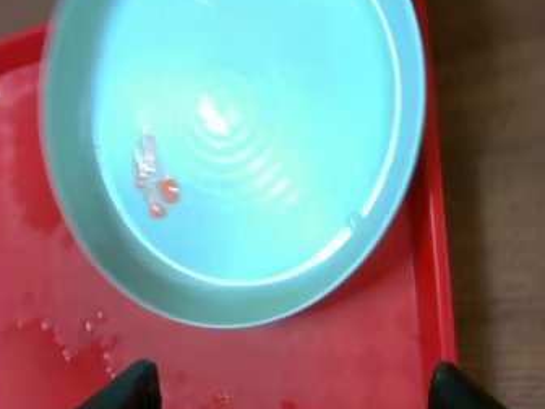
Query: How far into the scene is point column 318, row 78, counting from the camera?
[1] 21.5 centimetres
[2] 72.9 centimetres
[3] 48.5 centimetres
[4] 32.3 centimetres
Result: 1
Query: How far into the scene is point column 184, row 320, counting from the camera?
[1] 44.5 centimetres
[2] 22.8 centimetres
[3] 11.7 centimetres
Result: 2
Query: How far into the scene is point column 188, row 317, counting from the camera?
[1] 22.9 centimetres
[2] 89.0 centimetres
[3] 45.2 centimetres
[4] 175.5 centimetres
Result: 1
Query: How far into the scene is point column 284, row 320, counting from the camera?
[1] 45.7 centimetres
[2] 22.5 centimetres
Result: 2
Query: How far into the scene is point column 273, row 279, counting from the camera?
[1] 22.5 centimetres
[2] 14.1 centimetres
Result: 1
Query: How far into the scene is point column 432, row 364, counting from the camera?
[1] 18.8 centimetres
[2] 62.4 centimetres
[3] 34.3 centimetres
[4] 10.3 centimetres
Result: 1
